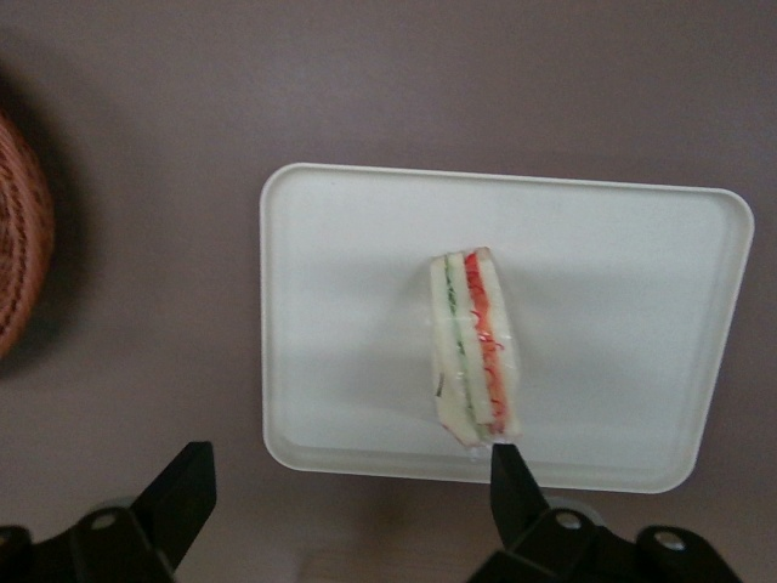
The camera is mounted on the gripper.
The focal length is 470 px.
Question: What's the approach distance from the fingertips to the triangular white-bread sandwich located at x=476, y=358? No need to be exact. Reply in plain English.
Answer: Approx. 7 in.

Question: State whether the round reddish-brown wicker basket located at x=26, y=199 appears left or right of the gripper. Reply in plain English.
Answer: From what I can see, left.

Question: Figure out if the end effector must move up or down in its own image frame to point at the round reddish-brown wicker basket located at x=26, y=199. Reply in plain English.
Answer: It's up.

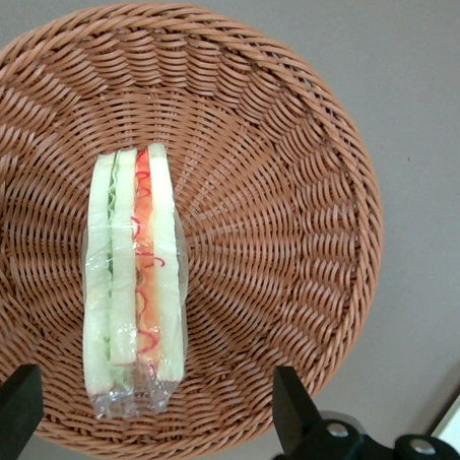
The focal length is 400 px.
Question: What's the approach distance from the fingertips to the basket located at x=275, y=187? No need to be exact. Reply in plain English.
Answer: Approx. 5 in.

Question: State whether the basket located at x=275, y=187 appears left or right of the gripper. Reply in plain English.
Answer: From what I can see, right.

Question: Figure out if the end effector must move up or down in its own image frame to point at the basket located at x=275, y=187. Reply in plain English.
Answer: It's up.

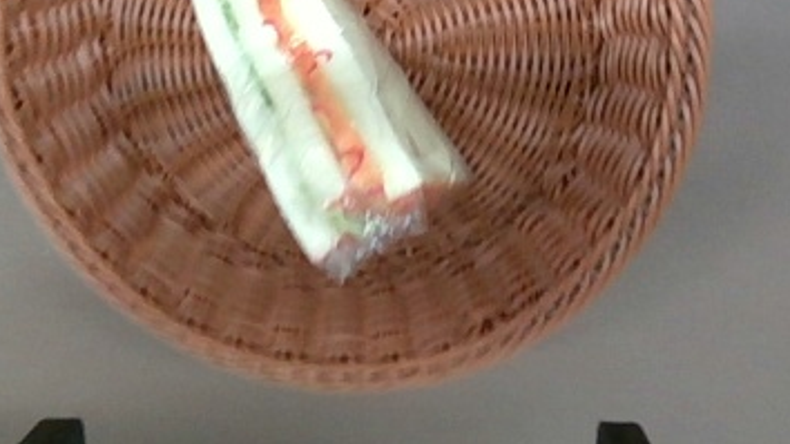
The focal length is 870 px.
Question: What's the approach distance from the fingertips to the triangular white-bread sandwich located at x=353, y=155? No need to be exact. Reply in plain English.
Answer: Approx. 5 in.

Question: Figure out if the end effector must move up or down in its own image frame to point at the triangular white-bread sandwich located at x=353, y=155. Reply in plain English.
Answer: It's up.

